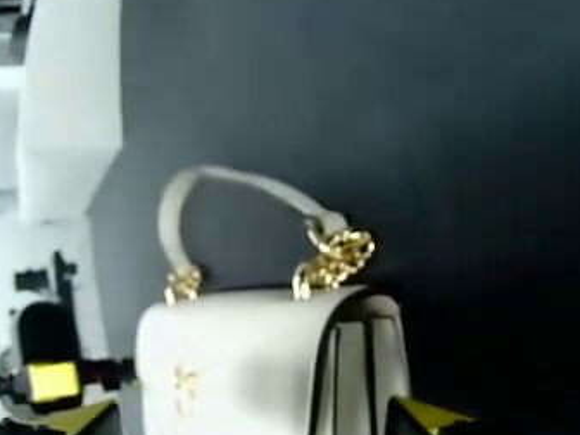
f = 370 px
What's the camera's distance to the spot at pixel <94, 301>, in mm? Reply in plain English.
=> The z-distance from the camera to the spot at pixel <94, 301> is 641 mm.
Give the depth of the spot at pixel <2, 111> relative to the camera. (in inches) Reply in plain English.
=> Along the camera's viewing axis, the spot at pixel <2, 111> is 87.3 in out.
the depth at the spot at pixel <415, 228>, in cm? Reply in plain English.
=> The spot at pixel <415, 228> appears at a camera distance of 13.8 cm.
